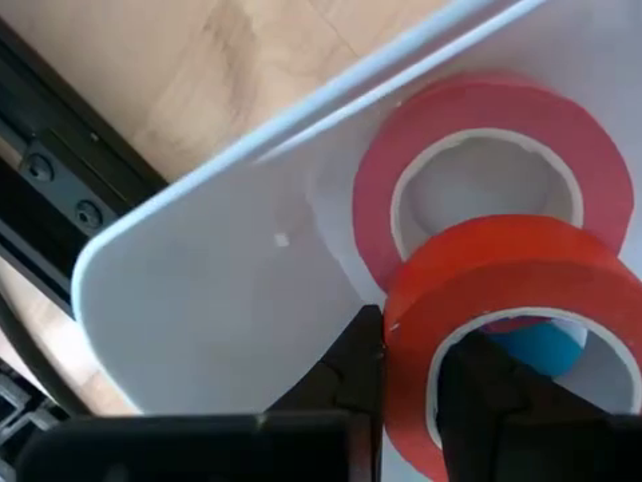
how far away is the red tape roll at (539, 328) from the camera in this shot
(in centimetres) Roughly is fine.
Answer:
10 cm
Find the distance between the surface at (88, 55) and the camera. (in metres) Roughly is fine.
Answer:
0.16 m
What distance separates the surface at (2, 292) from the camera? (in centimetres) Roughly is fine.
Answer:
25 cm
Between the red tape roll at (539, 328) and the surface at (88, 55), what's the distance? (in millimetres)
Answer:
168 mm
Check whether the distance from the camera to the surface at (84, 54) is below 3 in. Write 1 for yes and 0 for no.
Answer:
0
